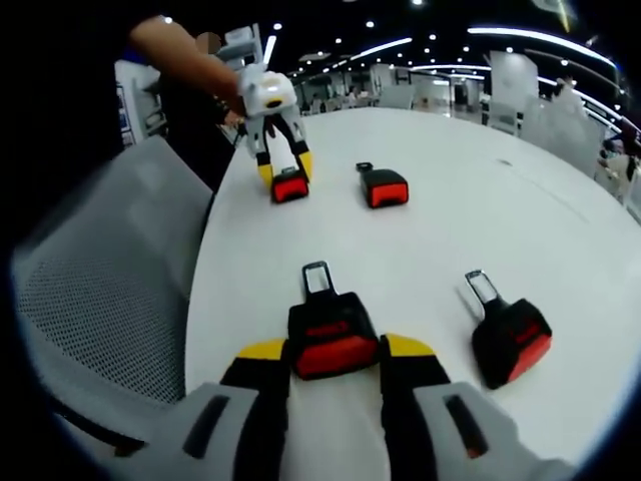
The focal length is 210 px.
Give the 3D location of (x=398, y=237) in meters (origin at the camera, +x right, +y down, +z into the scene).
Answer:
(0.069, -0.007, 0.199)

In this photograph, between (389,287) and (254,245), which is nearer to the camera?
(389,287)

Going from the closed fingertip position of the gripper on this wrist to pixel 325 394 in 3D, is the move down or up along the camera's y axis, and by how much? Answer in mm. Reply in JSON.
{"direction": "down", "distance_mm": 27}

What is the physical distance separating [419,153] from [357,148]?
0.148 m

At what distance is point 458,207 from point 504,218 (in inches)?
2.63

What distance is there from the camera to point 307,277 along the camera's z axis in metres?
0.176

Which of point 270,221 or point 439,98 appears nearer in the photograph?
point 270,221

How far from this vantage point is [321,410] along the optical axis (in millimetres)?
95

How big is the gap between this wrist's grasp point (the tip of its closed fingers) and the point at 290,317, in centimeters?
3.2

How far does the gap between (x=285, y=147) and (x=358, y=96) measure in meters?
5.620

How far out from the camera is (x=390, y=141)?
488 mm

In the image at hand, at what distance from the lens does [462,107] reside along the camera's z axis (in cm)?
398.6

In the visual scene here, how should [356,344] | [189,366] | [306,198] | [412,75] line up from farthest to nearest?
[412,75] > [306,198] > [189,366] > [356,344]

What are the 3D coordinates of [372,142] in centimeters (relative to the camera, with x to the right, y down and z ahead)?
(11.5, -26.6, 49.4)

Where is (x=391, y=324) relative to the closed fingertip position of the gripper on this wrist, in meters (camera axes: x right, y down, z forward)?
(0.039, -0.008, 0.008)

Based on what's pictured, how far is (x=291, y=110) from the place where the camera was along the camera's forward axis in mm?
286

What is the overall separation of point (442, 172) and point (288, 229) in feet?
0.881

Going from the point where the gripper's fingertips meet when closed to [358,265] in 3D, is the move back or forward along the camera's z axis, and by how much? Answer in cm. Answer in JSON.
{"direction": "forward", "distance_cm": 5.6}

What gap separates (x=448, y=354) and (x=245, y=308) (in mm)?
157

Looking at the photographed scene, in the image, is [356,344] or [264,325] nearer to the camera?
[356,344]

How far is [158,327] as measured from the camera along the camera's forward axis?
0.140 m

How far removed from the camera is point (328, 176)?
0.346 m

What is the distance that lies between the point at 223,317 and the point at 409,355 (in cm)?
14.7

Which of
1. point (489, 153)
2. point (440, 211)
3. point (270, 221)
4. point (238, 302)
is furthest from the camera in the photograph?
point (489, 153)

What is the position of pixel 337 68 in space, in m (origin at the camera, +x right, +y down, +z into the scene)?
(0.273, -5.298, 4.680)

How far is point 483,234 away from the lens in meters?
0.180

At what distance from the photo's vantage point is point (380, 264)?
0.583ft
